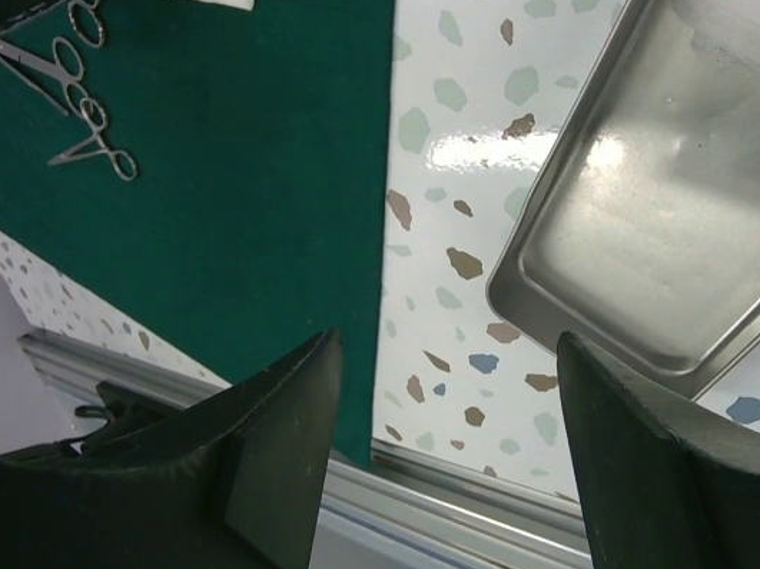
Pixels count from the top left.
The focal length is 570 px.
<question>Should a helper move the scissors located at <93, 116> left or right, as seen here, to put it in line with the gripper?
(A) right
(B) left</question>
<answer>A</answer>
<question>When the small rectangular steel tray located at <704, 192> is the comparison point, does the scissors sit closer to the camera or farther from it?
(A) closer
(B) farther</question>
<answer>B</answer>
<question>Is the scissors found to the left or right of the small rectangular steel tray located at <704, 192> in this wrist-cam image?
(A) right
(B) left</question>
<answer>B</answer>
